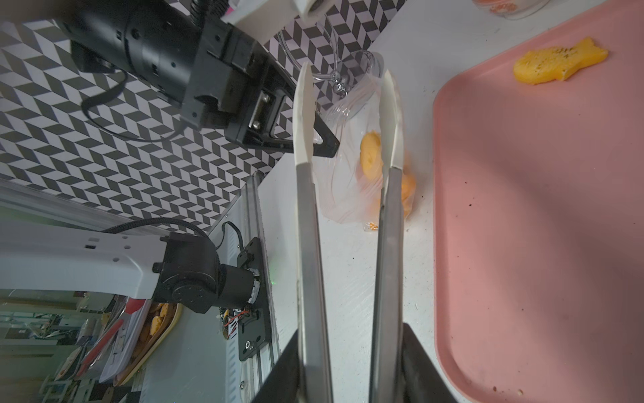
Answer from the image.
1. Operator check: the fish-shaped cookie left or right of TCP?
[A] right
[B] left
[A]
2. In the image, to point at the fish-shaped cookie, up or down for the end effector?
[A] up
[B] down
[A]
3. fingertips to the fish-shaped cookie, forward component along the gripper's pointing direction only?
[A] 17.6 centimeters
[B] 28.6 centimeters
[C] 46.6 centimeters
[A]
